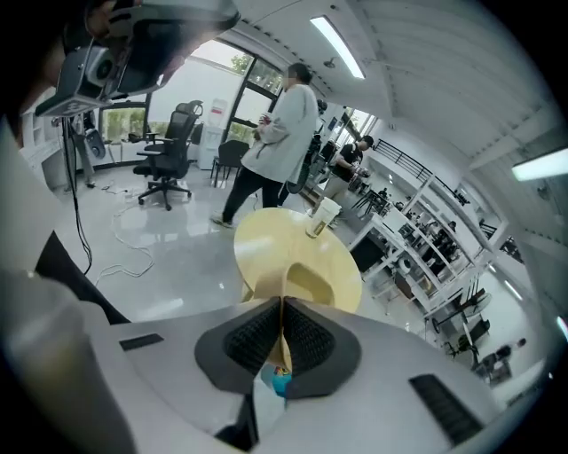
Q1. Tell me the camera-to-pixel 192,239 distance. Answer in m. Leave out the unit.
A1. 1.14

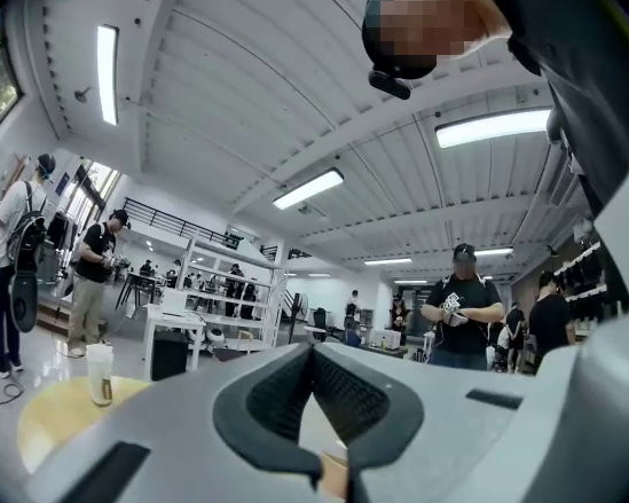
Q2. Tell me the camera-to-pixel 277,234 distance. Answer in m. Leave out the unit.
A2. 4.18

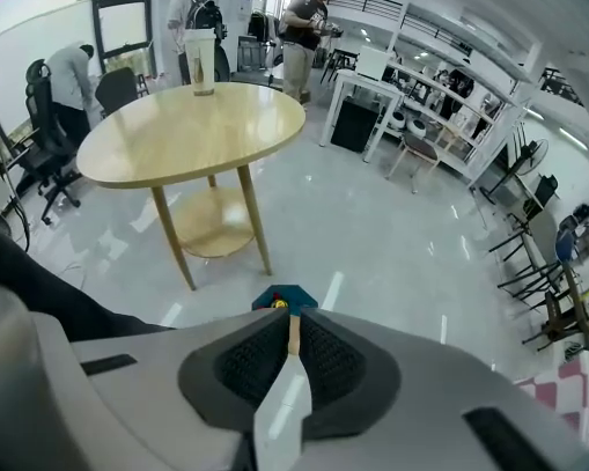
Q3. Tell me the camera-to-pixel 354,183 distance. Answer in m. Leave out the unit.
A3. 1.43

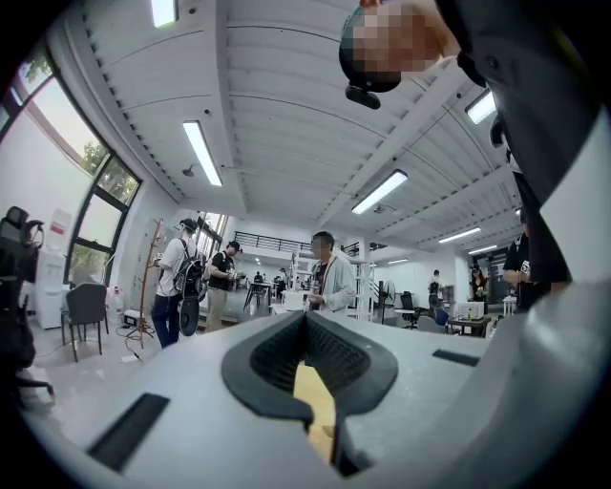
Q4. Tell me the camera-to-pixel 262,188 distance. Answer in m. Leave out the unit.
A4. 2.74

